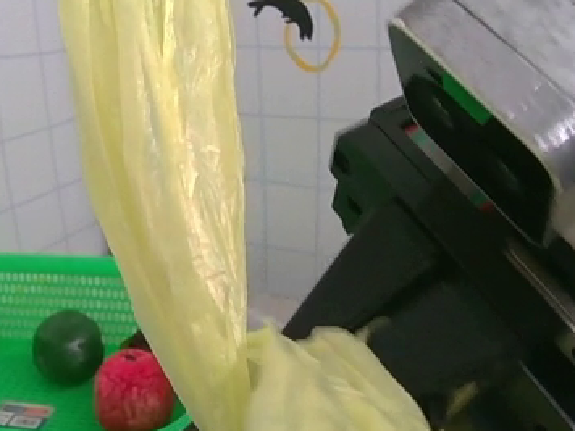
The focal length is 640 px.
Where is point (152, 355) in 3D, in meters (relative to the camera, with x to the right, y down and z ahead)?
(-0.114, 0.118, 0.523)

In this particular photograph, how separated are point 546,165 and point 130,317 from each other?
562mm

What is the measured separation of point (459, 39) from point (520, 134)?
0.064 feet

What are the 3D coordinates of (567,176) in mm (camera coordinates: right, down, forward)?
(42, -6, 99)

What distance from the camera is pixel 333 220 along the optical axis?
30.63 inches

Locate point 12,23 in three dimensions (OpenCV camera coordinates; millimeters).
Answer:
(-315, -220, 702)

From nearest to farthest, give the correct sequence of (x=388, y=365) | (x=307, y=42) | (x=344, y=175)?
(x=388, y=365) → (x=344, y=175) → (x=307, y=42)

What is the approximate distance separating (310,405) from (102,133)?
1.98 inches

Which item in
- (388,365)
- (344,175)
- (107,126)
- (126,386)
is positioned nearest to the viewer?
(107,126)

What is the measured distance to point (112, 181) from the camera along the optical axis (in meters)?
0.10

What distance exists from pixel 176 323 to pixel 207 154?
2.7 centimetres

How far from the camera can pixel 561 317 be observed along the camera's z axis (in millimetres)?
146

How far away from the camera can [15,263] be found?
0.62 meters

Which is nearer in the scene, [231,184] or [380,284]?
[231,184]

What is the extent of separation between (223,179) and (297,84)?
2.156ft

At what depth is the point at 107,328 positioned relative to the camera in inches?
24.32

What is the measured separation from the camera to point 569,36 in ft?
0.33

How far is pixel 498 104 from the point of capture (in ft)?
0.33

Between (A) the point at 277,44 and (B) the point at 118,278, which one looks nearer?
(B) the point at 118,278

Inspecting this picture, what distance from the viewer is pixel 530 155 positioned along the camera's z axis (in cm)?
10.0

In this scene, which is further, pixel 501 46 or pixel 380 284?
pixel 380 284

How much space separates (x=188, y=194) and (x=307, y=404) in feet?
0.12

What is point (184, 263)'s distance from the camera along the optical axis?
3.74 inches
